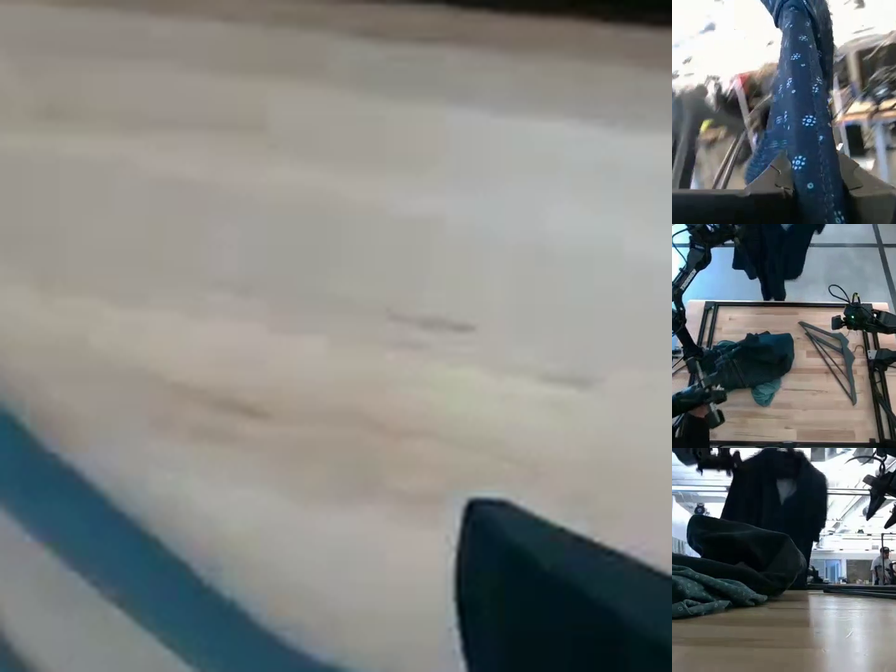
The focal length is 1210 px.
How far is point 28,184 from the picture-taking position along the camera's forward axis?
1.112ft

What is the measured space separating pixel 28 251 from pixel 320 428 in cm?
9.7

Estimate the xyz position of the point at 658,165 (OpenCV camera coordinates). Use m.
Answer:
(0.078, -0.043, 0.332)

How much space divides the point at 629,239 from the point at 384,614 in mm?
112

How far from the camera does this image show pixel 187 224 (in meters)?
0.332

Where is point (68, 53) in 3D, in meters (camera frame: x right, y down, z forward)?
(-0.080, -0.084, 0.353)

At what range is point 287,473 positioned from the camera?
1.009 feet

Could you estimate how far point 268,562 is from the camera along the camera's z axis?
0.300 meters

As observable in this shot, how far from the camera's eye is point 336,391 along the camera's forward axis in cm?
31.4

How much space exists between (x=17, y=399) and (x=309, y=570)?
9.0cm

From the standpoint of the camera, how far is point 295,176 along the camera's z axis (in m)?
0.336

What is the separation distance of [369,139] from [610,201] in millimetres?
63

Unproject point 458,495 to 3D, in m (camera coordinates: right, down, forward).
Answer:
(0.027, 0.038, 0.305)

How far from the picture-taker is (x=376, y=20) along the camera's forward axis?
0.351 meters

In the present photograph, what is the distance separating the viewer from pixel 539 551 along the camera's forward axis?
9.8cm

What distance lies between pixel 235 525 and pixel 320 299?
64mm

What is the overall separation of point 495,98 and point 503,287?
5.4 centimetres

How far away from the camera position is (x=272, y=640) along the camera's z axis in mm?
293
